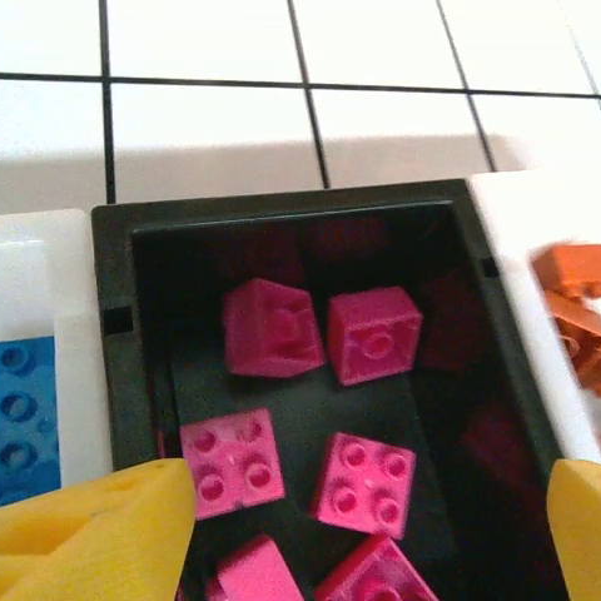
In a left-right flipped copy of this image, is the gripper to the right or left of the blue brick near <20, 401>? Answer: left
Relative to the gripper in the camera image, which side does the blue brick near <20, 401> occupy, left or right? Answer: left
